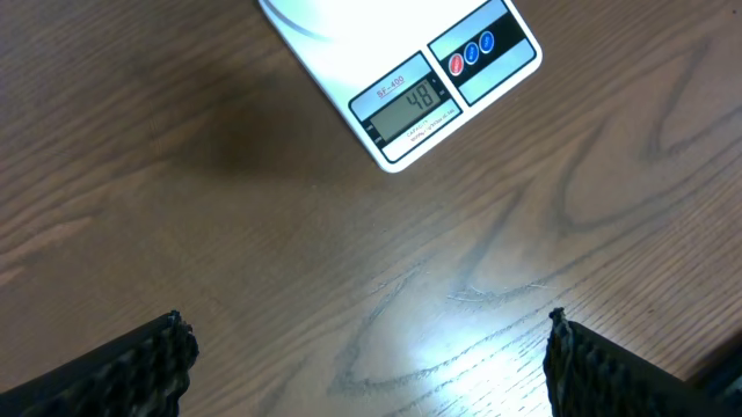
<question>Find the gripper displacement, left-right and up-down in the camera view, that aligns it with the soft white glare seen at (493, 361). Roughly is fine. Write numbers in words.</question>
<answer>right: four inches, down: six inches</answer>
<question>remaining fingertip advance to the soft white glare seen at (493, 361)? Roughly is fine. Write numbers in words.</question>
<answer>five inches</answer>
